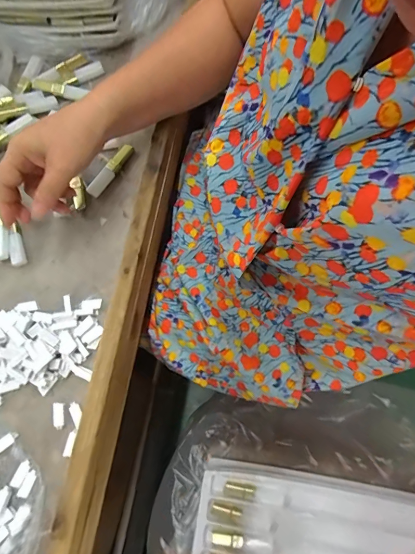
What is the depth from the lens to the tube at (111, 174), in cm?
41.6
